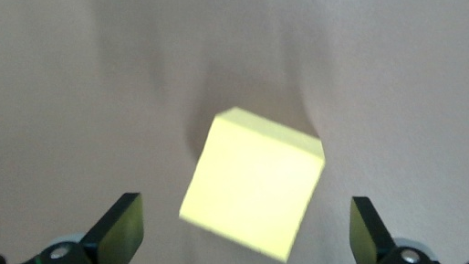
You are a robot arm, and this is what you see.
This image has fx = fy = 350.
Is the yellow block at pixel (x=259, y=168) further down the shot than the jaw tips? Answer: No.
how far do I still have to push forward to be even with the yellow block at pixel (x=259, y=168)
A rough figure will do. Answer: About 3 centimeters.
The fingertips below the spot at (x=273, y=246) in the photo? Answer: No.
